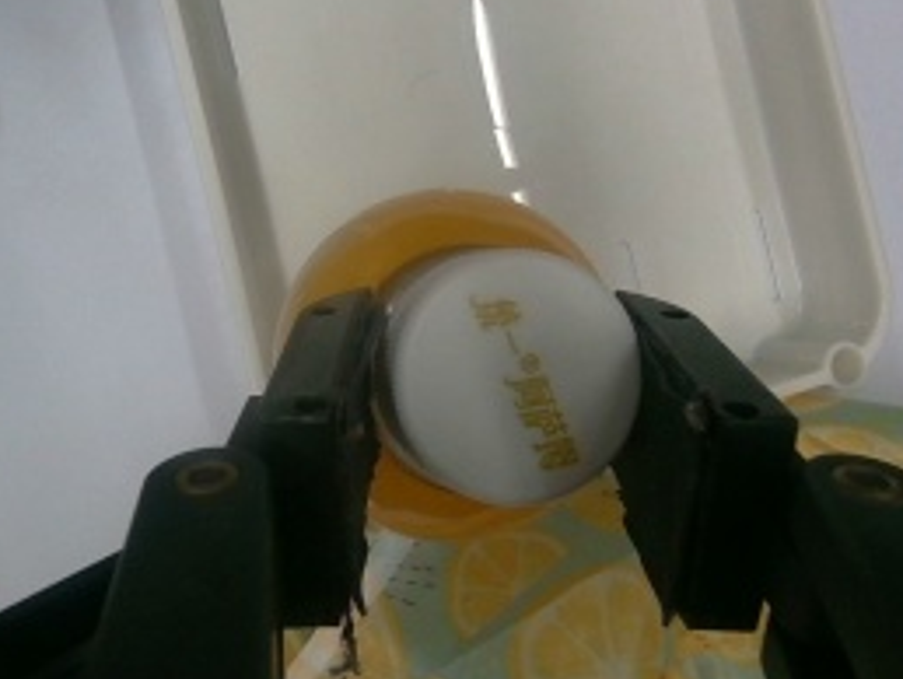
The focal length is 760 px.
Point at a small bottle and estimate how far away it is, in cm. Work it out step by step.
Pixel: (505, 358)
Edge pixels: (377, 397), (603, 286)
Apparent size = √((603 - 377)² + (397 - 286)²) = 252 px
Real size ≈ 3.1 cm
Depth = focal length · real size / apparent size = 760 · 3.1 / 252 = 9.3 cm
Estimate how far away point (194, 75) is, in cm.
21.0
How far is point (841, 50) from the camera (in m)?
0.29
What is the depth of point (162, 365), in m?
0.24
